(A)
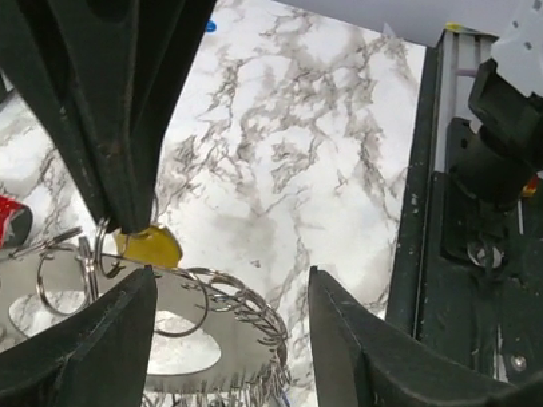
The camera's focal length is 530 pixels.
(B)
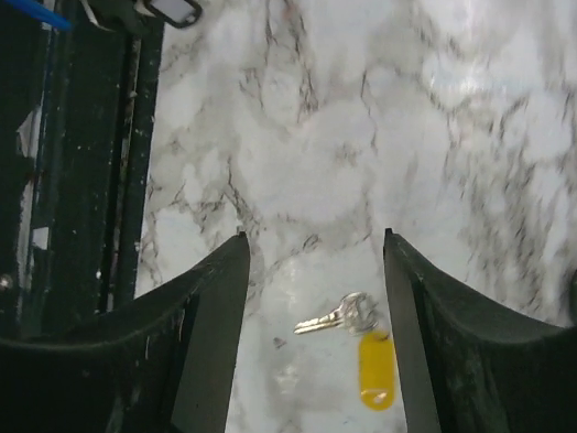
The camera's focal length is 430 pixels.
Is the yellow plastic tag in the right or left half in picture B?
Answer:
right
